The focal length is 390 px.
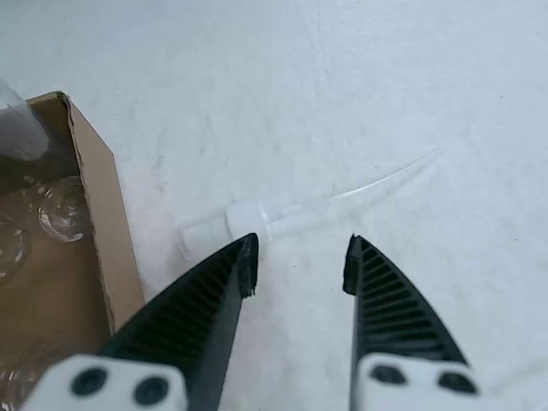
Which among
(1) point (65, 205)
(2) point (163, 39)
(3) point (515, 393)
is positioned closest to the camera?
(3) point (515, 393)

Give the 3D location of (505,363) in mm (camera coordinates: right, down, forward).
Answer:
(100, 71, 173)

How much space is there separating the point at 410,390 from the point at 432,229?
14.4 cm

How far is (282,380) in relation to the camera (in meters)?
0.175

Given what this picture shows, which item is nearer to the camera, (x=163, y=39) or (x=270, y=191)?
(x=270, y=191)

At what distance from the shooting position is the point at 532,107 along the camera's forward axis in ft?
0.778

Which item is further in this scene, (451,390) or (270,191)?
(270,191)

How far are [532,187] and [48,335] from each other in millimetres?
262

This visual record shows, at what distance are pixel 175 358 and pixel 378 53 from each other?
9.61 inches

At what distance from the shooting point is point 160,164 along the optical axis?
231mm

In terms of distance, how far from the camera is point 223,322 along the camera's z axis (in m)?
0.106

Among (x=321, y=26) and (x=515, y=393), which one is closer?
(x=515, y=393)

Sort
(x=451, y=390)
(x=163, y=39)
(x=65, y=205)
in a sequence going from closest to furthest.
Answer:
(x=451, y=390)
(x=65, y=205)
(x=163, y=39)

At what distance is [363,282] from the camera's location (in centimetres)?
11.3

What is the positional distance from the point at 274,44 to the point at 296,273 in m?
0.168

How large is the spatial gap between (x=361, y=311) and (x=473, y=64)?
0.224m

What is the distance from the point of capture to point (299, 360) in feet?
0.585

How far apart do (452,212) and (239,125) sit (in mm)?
134

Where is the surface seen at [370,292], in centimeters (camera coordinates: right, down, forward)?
(2.5, 2.4, 10.8)

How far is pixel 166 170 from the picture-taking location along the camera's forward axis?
0.750 feet

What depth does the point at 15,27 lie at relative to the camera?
291 millimetres

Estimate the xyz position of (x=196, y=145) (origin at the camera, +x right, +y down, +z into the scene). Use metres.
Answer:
(-0.052, -0.037, 0.236)

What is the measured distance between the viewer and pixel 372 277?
0.114 metres
